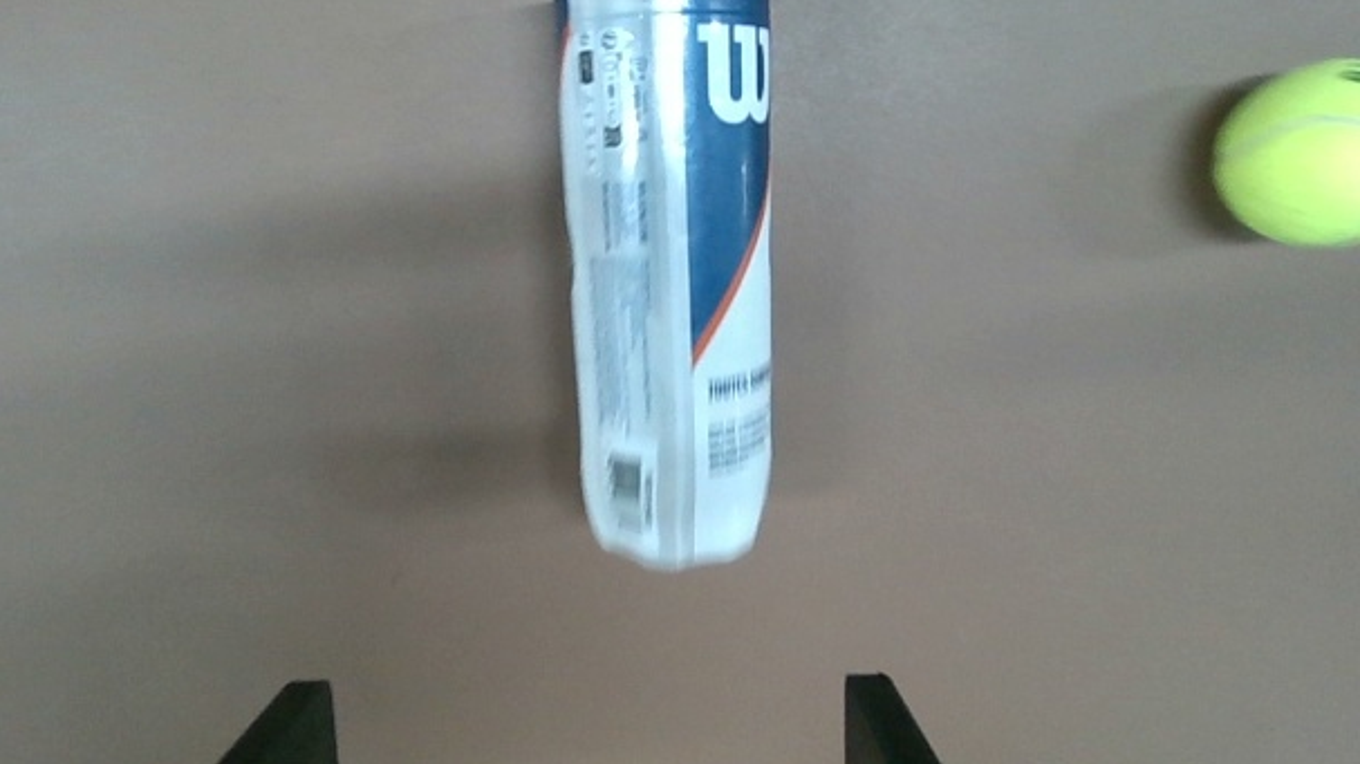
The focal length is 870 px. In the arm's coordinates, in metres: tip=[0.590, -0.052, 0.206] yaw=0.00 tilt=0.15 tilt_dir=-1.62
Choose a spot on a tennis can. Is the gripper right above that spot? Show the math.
Tennis can: pixel (671, 263)
Going straight down, the gripper lands at: (616, 429)
Error right in the image ≈ 0.019 m
Error up in the image ≈ 0.061 m
Image right, in the arm's axes = (cos(yaw), sin(yaw)) = (cos(0.00), sin(0.00)) = (1.000, 0.000)
Image up, in the arm's axes = (-sin(yaw), cos(yaw)) = (0.000, 1.000)
Move = error right × image right + error up × image up = 0.019 × (1.000, 0.000) + 0.061 × (0.000, 1.000) = (0.019, 0.061) m
Target = tip + move = (0.590, -0.052) + (0.019, 0.061) = (0.609, 0.009) m
Distance to move = √(0.019² + 0.061²) = 0.064 m
Lined up (within 0.02 m)? 0.064 ≥ 0.02, so no
